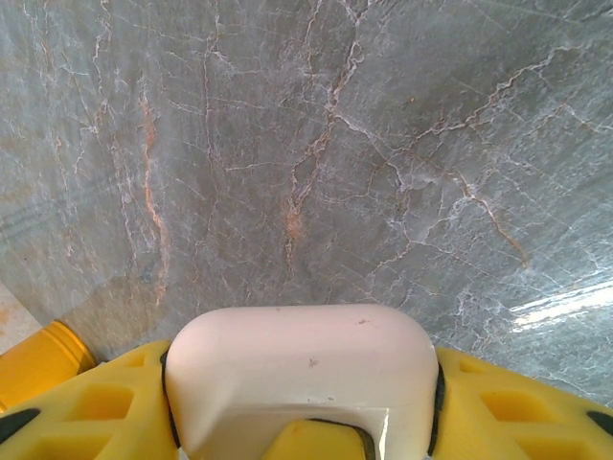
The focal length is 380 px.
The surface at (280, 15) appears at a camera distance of 5.5 in.
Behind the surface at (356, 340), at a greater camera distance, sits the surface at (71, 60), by 5.7 in.
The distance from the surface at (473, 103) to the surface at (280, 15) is 3.0 in.
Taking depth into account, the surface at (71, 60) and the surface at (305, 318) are 9.0 in apart.
